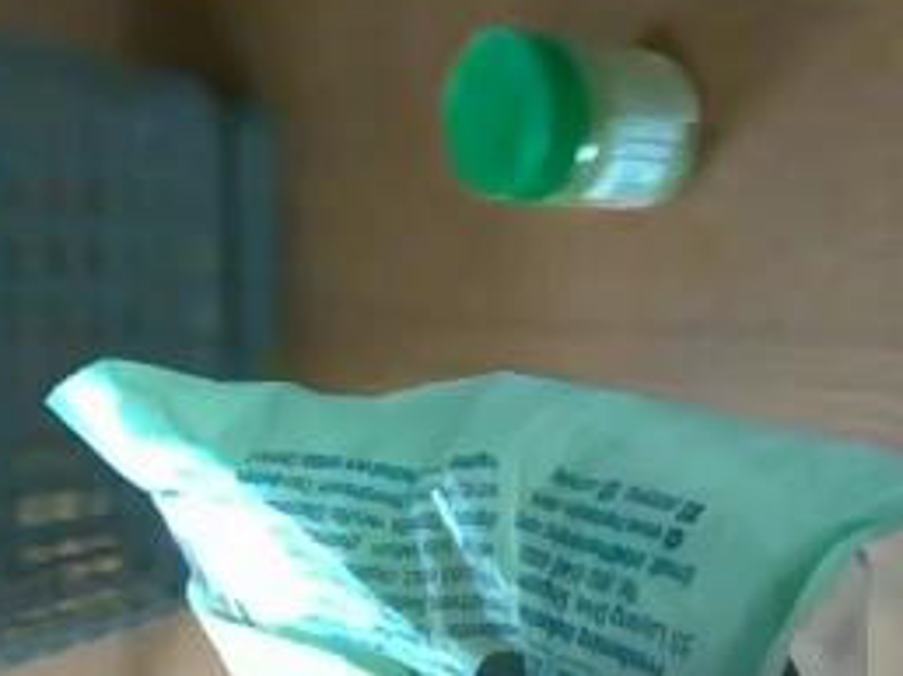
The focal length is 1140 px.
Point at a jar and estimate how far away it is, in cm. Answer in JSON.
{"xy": [568, 117], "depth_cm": 41.8}
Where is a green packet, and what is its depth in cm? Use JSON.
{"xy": [582, 527], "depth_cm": 8.9}
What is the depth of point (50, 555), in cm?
64.9
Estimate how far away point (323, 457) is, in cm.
11.4
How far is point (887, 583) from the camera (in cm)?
40.6
